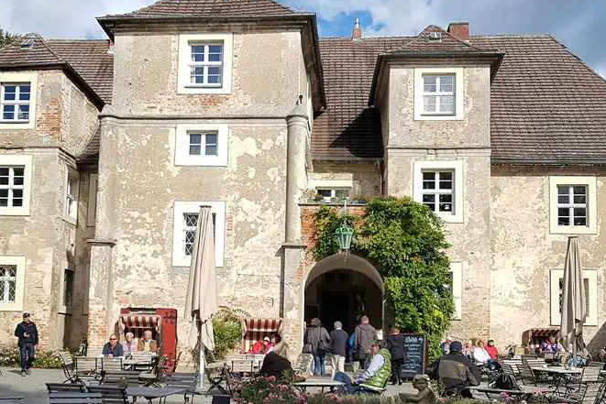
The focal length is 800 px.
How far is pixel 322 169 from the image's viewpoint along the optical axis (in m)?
26.9

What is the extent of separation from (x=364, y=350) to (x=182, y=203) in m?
7.12

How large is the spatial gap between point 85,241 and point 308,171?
26.3 ft

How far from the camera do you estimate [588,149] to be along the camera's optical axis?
26727 millimetres

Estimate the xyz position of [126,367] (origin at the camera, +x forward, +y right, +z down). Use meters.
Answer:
(17.85, -3.97, 3.74)

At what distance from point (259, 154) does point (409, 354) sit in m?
7.38

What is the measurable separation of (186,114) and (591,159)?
1308 centimetres

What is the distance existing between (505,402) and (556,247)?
15.0 m

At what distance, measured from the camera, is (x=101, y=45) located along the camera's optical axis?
34191 mm

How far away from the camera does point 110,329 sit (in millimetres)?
23061

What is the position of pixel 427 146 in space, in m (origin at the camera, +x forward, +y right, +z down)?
(24.62, 3.80, -1.70)

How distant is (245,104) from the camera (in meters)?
24.1

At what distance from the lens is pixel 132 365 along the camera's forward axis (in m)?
17.9

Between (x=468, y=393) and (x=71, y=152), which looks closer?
(x=468, y=393)

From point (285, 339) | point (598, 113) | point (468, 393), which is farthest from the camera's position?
point (598, 113)

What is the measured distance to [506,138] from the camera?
27258 mm

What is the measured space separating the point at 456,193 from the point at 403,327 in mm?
4564

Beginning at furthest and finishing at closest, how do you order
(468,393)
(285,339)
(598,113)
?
(598,113) → (285,339) → (468,393)

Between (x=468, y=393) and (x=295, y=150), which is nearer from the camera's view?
(x=468, y=393)

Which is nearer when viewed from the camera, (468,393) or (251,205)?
(468,393)

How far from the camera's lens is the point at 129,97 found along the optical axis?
2435 centimetres

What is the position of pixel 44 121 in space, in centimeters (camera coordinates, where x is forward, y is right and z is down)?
(2548, -825, -257)

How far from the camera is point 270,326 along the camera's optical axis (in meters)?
22.8
